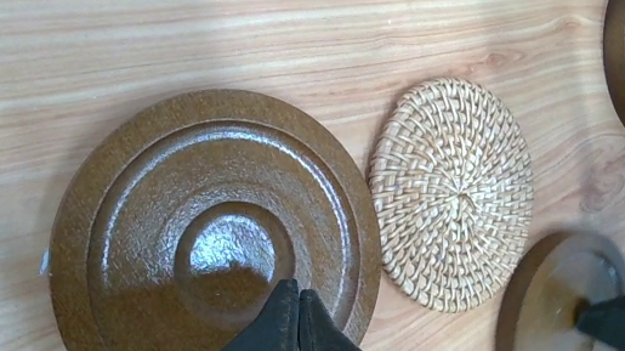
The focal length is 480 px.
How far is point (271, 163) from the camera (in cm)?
15.3
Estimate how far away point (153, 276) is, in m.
0.137
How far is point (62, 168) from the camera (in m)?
0.132
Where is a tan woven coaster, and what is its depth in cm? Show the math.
Pixel: (450, 164)
Endpoints: (451, 79), (451, 311)
Size in the image = 311 - 79 = 232 px
Actual size ≈ 10.0 cm
Depth = focal length × actual size / size in the image = 480 × 10.0 / 232 = 20.7 cm
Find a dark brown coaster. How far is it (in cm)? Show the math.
Pixel: (221, 194)
Endpoints: (51, 249), (370, 203)
Size in the image = √((370 - 51)² + (249 - 203)²) = 322 px
Actual size ≈ 10.4 cm
Depth = focal length × actual size / size in the image = 480 × 10.4 / 322 = 15.5 cm
